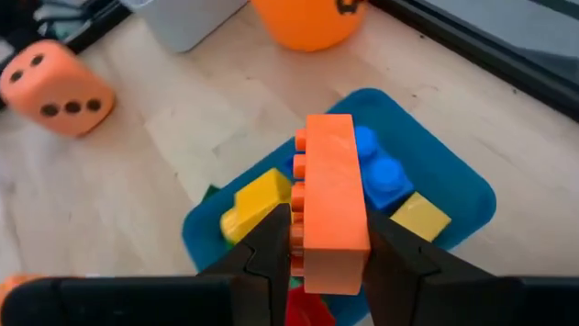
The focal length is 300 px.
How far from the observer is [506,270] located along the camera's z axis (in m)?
0.213

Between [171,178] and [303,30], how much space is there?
20.8 centimetres

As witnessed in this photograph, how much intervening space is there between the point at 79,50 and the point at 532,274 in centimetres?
60.6

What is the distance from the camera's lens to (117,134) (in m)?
0.365

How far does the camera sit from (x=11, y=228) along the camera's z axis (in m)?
0.346

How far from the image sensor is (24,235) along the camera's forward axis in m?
0.337

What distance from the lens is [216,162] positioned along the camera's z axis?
314 millimetres

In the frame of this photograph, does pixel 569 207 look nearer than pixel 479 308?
No

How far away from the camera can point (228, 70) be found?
0.363 m

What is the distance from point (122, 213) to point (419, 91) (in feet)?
1.091

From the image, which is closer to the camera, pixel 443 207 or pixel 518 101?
pixel 443 207

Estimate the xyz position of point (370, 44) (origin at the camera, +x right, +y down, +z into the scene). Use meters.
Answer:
(0.089, -0.131, 0.325)

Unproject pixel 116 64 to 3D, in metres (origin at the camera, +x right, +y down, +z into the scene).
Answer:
(-0.248, -0.140, 0.422)

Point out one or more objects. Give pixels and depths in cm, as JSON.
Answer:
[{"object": "blue tray", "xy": [456, 194], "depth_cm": 20.0}, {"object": "orange brick", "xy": [329, 182], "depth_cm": 10.2}]

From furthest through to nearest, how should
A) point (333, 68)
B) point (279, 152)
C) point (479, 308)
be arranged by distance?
point (333, 68)
point (279, 152)
point (479, 308)

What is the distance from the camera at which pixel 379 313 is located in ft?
0.256

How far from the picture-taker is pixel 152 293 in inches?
1.33

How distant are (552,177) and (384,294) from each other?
241mm
